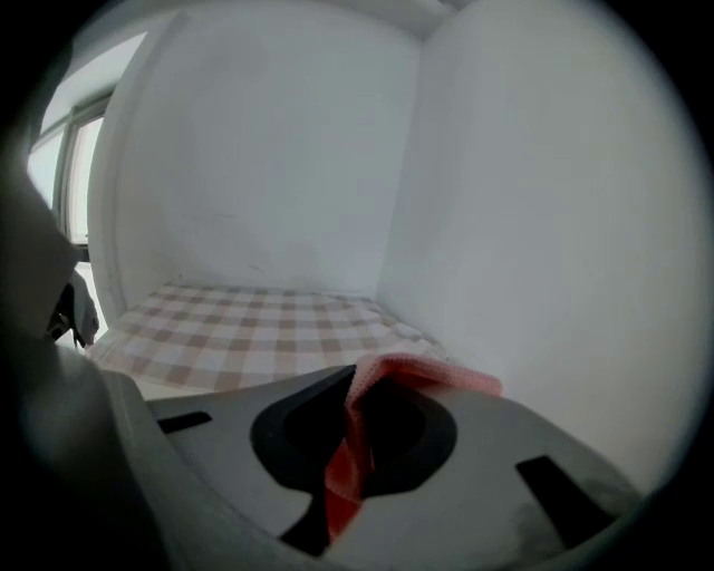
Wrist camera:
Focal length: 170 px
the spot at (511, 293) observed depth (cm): 21
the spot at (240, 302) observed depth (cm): 35
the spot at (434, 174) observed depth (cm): 36
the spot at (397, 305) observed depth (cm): 48
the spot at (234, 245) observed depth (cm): 41
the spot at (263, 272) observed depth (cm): 46
